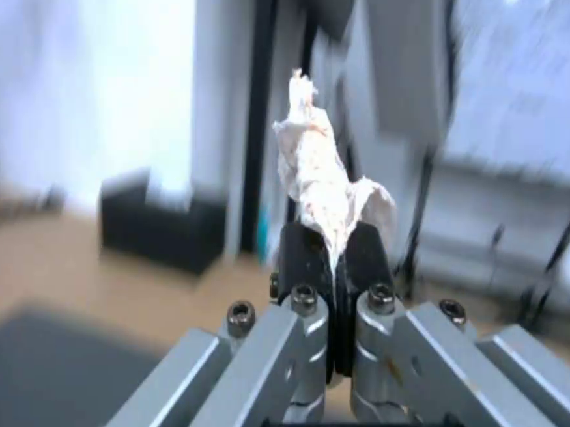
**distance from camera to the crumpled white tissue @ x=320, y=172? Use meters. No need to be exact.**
~0.13 meters.

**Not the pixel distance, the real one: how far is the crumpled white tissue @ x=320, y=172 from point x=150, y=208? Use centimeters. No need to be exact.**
~49 centimeters.

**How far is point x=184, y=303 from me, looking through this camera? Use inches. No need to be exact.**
~20 inches.

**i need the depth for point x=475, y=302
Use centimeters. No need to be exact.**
~251 centimeters.

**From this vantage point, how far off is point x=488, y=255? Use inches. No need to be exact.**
~102 inches.

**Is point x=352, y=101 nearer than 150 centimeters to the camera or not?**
No.

